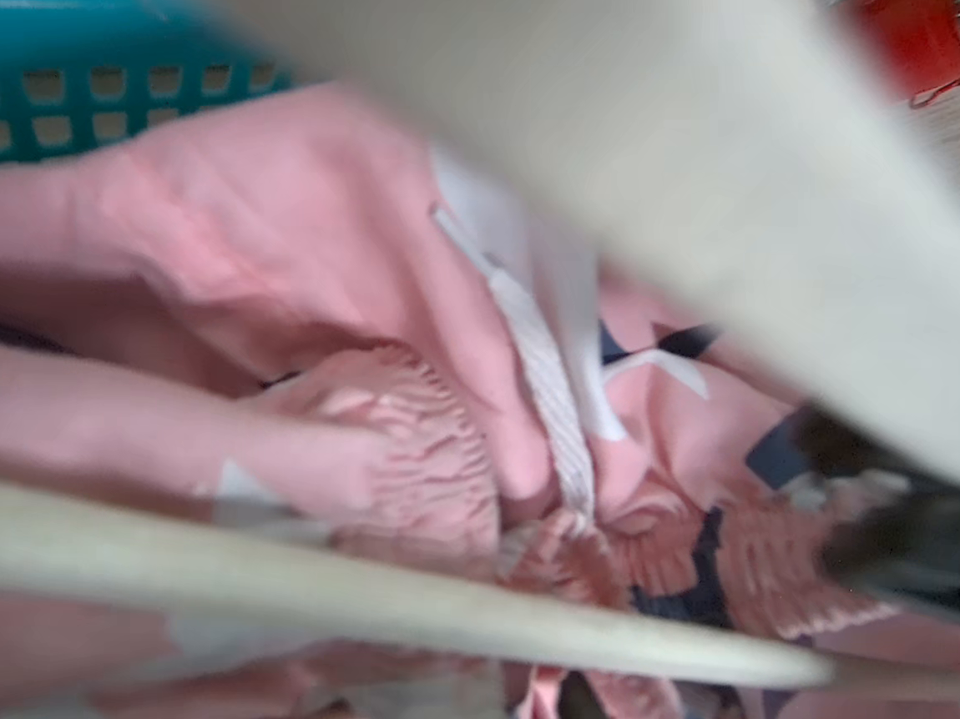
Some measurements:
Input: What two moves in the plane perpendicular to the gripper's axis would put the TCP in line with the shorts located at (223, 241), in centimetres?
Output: left by 3.9 cm, up by 6.2 cm
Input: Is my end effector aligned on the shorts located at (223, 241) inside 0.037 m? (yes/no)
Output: no
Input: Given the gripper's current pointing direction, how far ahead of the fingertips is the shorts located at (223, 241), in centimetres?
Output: 2.0 cm
